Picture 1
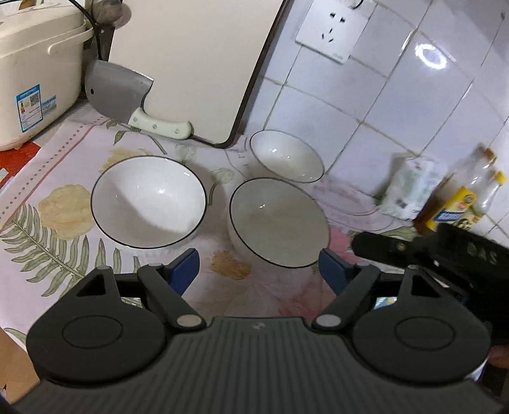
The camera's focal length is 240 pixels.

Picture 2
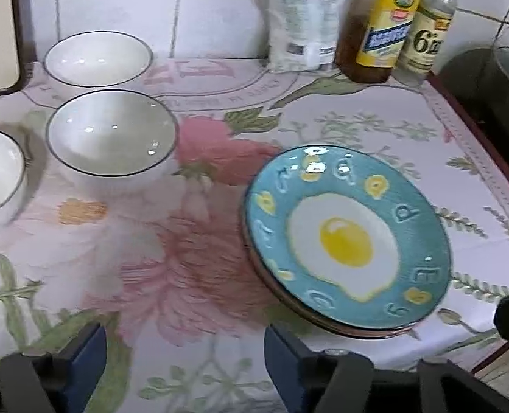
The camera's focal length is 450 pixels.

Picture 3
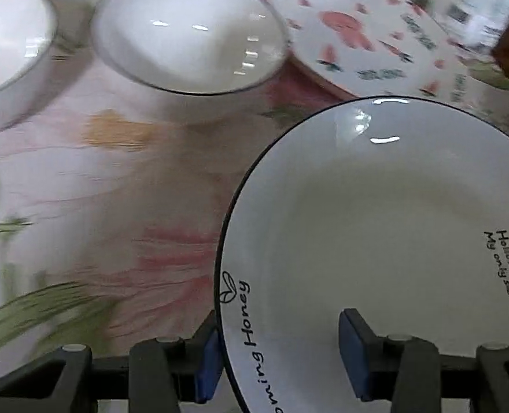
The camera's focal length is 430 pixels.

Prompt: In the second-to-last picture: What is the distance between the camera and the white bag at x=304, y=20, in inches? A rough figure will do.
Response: 22 inches

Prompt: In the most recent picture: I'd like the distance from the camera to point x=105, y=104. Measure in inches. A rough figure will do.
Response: 11 inches

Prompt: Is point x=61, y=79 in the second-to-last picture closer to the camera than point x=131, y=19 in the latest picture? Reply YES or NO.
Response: NO

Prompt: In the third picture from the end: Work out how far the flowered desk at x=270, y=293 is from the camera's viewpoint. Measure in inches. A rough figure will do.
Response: 10 inches

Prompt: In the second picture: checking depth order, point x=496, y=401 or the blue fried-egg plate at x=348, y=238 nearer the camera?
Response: point x=496, y=401

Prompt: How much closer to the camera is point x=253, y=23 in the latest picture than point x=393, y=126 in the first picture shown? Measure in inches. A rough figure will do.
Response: 4 inches

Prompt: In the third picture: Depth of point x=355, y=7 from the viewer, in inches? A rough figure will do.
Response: 16 inches

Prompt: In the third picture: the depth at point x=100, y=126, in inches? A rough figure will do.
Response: 10 inches

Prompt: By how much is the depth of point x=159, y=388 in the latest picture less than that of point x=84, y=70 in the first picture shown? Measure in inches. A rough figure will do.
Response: 9 inches

